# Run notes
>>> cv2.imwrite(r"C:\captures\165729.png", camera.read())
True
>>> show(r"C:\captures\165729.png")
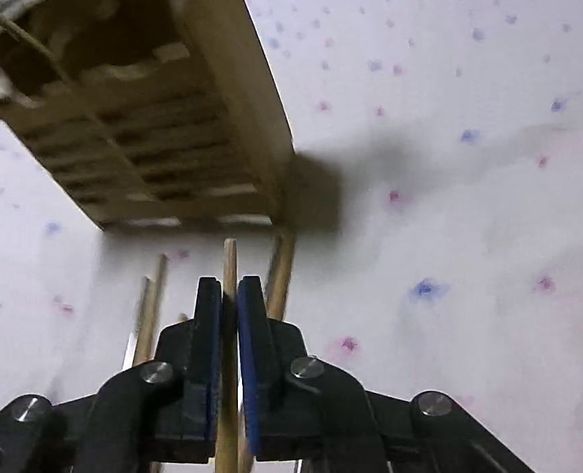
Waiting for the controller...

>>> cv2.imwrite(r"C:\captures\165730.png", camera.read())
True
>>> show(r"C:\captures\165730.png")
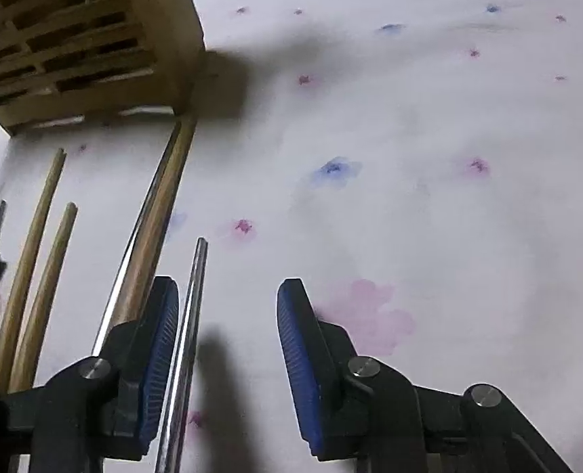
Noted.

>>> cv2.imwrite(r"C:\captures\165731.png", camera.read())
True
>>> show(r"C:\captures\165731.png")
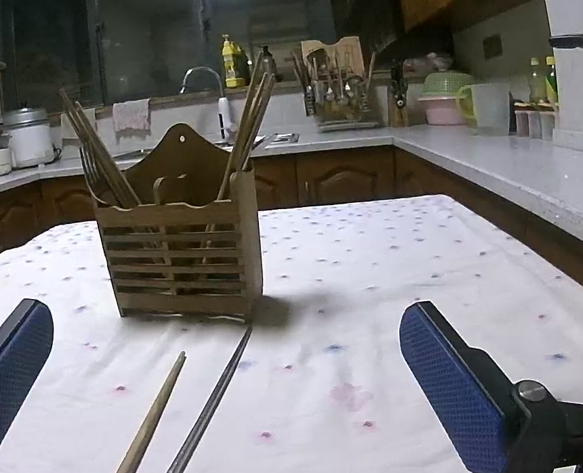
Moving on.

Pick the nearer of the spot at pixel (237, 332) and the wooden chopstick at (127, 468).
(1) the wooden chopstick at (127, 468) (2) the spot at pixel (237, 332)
1
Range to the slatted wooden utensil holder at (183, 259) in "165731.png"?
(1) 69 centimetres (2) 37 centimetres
2
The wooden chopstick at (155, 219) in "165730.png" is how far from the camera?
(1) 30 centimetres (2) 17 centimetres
2
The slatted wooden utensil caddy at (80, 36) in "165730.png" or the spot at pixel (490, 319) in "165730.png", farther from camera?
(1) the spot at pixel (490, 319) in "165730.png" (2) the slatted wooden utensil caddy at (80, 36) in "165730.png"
2
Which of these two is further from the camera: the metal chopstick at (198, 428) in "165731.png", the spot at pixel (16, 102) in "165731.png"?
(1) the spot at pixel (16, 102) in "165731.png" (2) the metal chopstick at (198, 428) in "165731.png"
1
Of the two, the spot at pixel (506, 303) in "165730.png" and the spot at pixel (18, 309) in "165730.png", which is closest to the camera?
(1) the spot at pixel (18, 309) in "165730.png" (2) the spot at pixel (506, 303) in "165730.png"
2
